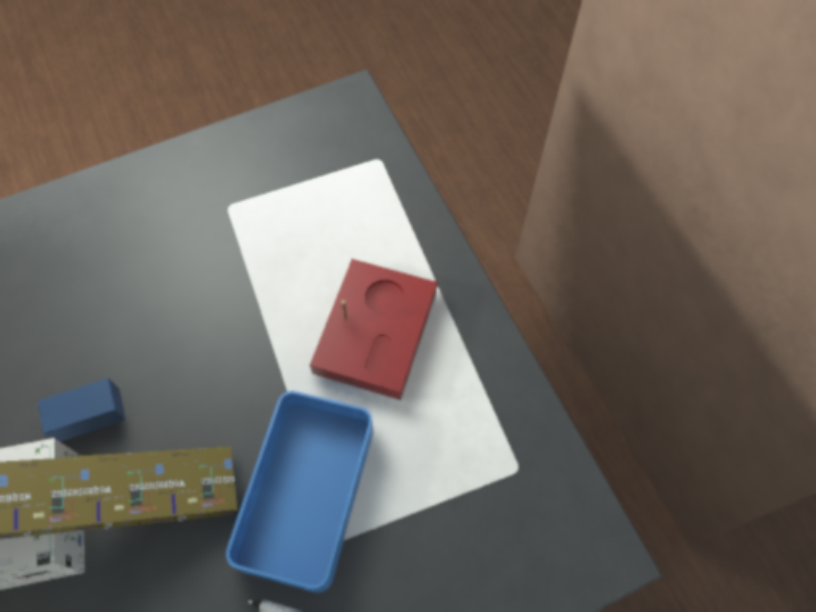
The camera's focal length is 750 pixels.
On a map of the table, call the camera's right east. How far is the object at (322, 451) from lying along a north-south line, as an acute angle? approx. 14°
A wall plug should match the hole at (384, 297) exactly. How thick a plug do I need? approx. 4.5 centimetres
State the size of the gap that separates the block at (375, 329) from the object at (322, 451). approx. 3.1 centimetres
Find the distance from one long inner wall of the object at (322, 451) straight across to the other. approx. 9.6 centimetres
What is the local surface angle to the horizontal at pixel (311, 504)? approx. 0°
